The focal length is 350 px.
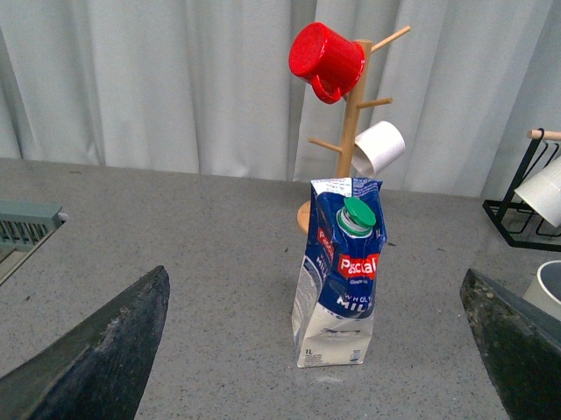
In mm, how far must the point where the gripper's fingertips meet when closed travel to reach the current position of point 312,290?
268

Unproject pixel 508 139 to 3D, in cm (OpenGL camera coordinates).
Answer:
(44.1, 14.7, -66.9)

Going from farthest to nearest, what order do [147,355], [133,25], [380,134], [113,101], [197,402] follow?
[113,101]
[133,25]
[380,134]
[197,402]
[147,355]

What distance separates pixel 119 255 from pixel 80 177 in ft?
0.92

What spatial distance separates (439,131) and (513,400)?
654 millimetres

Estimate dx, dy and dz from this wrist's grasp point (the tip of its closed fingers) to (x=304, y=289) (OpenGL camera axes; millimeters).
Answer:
(17, -62, -282)

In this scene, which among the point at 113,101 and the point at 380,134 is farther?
the point at 113,101

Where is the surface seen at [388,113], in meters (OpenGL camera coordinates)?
(0.195, 0.184, -0.627)

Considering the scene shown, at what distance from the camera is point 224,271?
1.630 ft

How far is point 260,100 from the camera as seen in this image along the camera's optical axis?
64.0 centimetres

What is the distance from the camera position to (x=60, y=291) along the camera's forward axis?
447mm

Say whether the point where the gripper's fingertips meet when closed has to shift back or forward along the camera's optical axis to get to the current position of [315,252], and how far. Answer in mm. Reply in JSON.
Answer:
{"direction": "forward", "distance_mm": 242}

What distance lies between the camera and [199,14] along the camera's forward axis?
23.01 inches

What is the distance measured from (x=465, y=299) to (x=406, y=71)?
578 mm

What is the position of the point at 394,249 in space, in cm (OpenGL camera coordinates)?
(18.3, -5.5, -56.3)

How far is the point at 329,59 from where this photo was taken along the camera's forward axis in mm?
407

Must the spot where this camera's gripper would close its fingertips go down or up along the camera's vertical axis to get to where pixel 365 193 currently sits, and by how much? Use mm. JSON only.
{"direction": "up", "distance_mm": 38}

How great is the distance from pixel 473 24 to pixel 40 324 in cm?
74.2

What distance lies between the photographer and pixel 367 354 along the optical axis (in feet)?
1.31

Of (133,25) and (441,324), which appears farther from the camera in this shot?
(133,25)

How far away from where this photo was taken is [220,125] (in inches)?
26.85

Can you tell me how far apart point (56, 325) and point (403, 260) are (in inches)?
18.74

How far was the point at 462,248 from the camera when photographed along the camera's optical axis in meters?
0.57

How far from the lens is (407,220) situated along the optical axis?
2.086 ft

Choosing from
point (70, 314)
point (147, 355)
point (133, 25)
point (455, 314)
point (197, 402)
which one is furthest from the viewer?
point (133, 25)

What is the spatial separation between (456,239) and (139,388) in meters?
0.61

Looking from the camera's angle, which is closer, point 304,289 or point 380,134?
point 304,289
